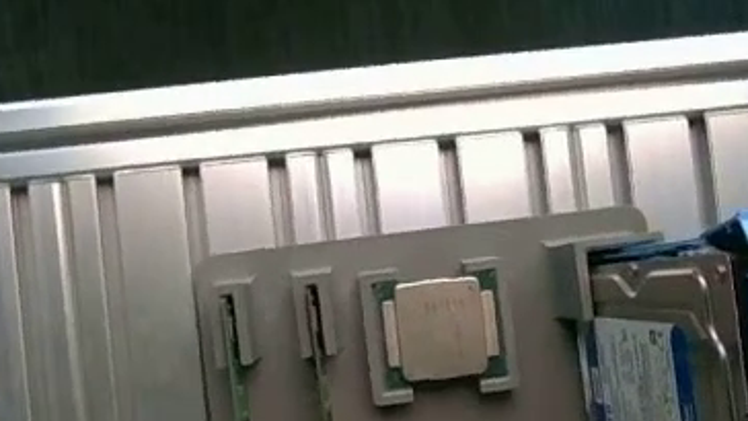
Which direction should the square silver processor located at column 434, row 323 be pushed, away from the camera or toward the camera, so it ends up the same distance from the lens as the hard drive located at column 703, row 385? Toward the camera.
Suppose the image is cut down the middle and the two halves trade places. Would the blue-white label located at column 640, row 364 then sit in the right-hand half? No.
If the arm must approach the square silver processor located at column 434, row 323 from the side without crossing over the blue-white label located at column 640, row 364 in the image, should it come from the right or left? Left.
If this photo were flipped top-to-bottom, would the square silver processor located at column 434, row 323 appear to the left or right of the hard drive located at column 703, row 385? Left.
